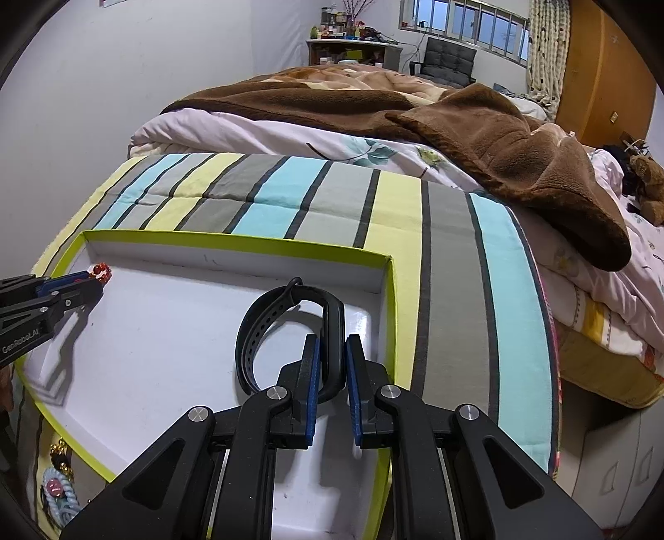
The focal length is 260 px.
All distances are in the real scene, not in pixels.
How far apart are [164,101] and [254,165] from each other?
1.29 metres

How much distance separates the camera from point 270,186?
0.22m

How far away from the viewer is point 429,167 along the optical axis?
0.36m

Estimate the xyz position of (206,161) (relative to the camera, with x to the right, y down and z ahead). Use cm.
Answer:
(-15.2, -14.4, 26.4)

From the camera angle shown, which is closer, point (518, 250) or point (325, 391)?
point (325, 391)

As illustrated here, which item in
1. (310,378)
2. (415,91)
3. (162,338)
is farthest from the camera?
(415,91)

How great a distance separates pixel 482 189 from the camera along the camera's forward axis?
322 mm

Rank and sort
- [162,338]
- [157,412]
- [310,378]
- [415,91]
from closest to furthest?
[310,378] < [157,412] < [162,338] < [415,91]

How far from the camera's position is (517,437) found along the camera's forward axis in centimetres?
9.7

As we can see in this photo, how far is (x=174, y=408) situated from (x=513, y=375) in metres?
0.20

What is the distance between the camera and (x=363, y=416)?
65 millimetres

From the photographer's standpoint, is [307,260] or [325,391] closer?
[325,391]

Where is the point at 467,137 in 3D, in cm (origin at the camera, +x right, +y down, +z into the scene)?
(26.4, -27.2, 38.3)

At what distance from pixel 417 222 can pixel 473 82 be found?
2215 millimetres

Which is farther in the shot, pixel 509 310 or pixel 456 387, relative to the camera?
pixel 509 310

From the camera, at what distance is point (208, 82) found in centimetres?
104.2

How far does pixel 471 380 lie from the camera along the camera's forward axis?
125 mm

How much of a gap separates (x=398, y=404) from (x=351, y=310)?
8.7cm

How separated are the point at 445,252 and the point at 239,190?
0.19m

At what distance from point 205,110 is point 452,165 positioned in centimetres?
55.6

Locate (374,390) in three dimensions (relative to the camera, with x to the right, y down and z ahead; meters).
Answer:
(0.014, 0.036, 0.076)

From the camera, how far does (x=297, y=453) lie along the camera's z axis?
10.3 centimetres

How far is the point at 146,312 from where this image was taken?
143 mm
